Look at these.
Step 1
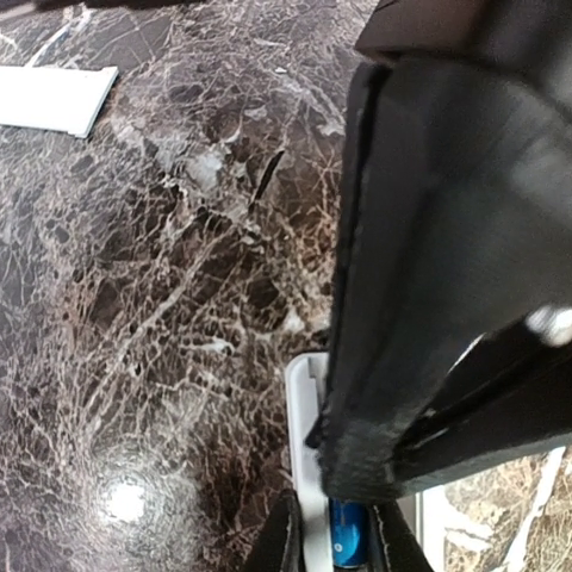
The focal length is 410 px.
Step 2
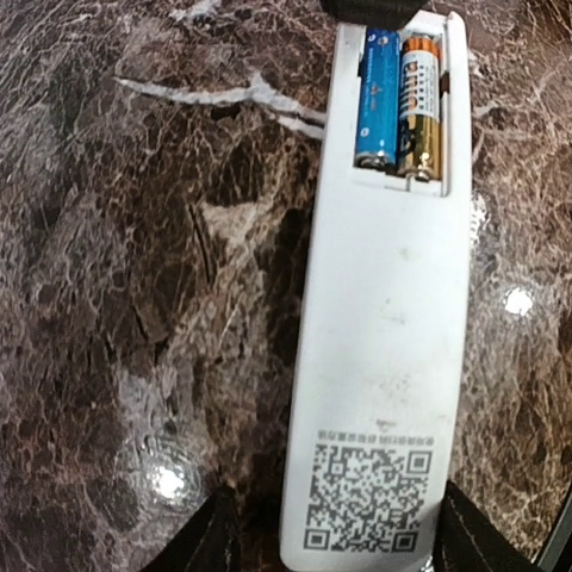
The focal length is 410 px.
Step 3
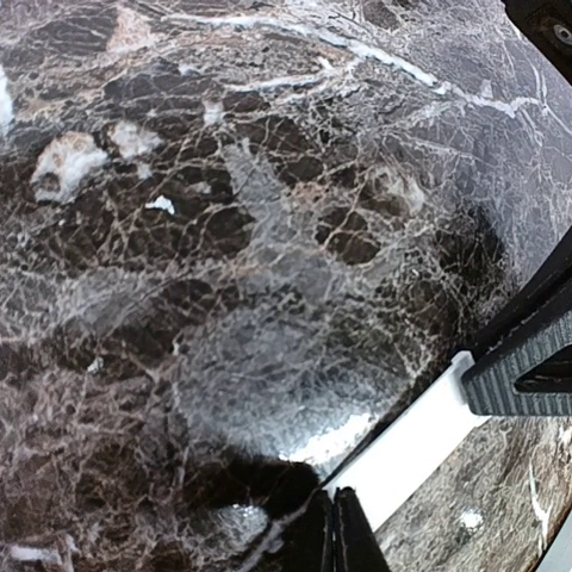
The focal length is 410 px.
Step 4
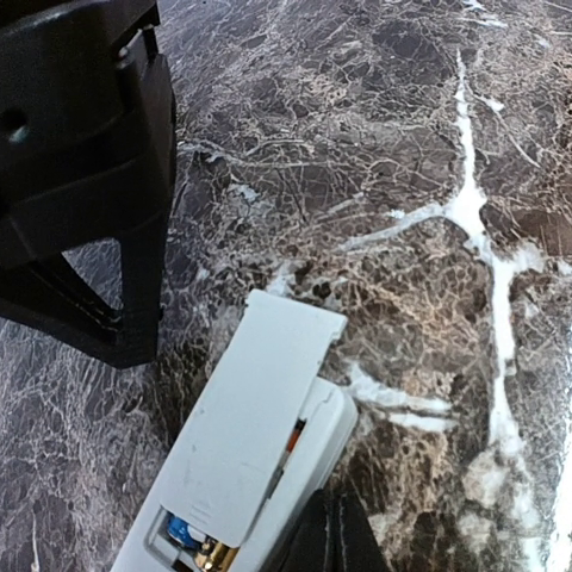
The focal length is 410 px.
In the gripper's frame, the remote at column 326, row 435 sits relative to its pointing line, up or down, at 23mm up.
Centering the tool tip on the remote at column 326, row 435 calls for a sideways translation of 2mm to the left.
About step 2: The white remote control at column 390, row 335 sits 47mm from the gripper's fingertips.
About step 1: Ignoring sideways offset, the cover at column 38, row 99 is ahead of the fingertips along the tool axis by 60mm.
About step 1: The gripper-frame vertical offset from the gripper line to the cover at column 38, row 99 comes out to 103mm up.
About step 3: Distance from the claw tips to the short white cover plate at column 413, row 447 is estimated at 31mm.
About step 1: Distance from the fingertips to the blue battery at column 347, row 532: 10mm.
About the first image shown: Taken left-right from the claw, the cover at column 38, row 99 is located 101mm to the left.
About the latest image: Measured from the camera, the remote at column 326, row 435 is 86mm away.
